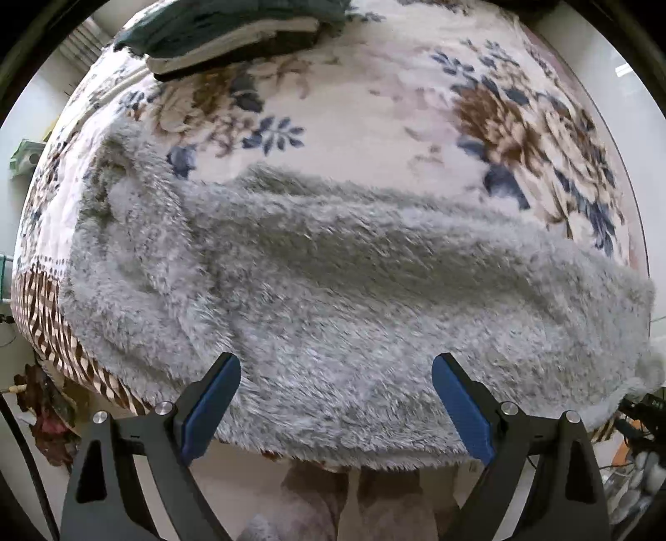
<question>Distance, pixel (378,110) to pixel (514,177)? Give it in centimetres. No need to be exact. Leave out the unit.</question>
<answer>17</answer>
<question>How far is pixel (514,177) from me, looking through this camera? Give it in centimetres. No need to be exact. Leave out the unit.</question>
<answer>21</answer>
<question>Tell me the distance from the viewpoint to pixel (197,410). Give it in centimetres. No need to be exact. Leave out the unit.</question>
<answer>7</answer>
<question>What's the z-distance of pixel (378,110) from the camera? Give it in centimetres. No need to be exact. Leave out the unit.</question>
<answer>23</answer>
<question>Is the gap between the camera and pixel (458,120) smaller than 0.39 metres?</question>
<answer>yes</answer>
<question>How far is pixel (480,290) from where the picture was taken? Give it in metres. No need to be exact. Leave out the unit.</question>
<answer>0.18</answer>
